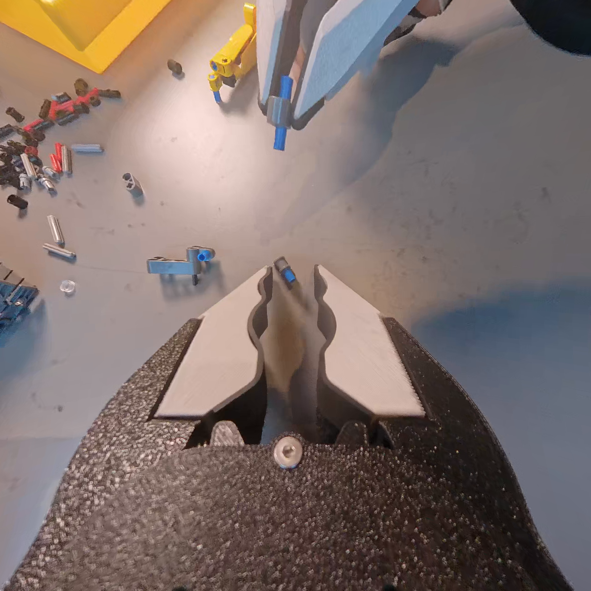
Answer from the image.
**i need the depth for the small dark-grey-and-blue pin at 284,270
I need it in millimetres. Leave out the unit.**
149

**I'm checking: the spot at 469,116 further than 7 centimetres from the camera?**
Yes

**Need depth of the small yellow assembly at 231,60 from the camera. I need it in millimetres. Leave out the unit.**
173

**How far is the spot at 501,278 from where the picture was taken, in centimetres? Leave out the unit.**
14.4

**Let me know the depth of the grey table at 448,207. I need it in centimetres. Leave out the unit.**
15.7

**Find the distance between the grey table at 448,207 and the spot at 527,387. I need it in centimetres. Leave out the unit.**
11.0

